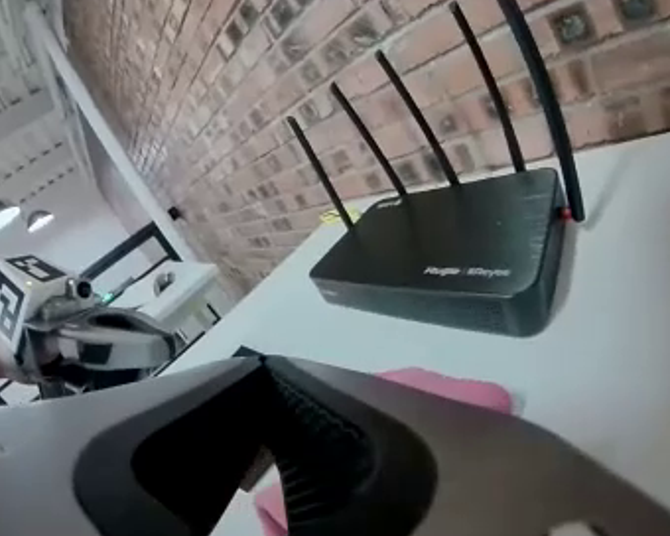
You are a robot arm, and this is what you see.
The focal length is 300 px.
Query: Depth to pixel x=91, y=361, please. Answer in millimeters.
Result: 201 mm
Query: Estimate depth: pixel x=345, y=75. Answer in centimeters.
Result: 44.6 cm
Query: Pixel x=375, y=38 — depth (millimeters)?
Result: 371 mm
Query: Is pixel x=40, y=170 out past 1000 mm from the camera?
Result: Yes
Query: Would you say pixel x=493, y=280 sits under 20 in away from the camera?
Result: Yes
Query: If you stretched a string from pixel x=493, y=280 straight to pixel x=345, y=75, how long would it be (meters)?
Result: 0.420 m
